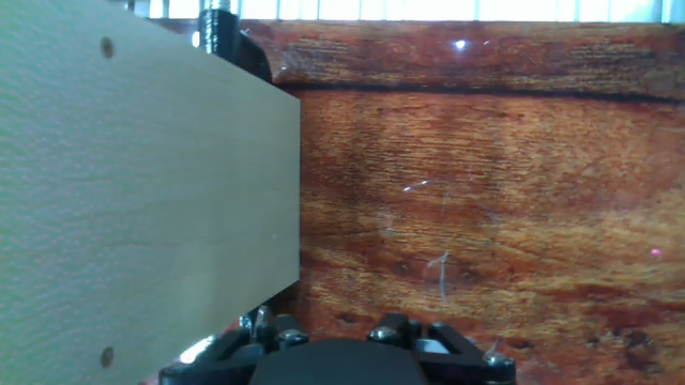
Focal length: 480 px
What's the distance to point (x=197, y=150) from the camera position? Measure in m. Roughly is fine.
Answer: 0.25 m
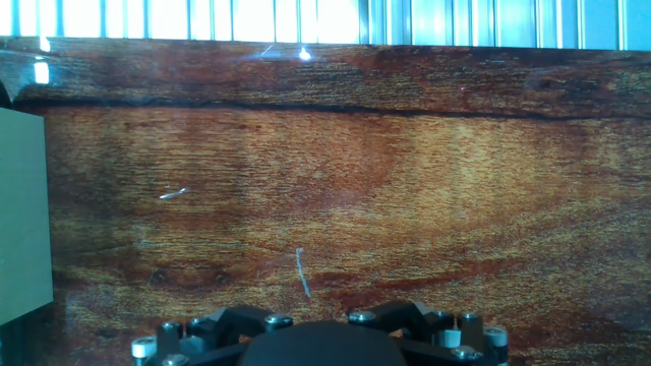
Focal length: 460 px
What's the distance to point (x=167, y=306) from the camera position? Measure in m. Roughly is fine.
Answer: 0.42 m
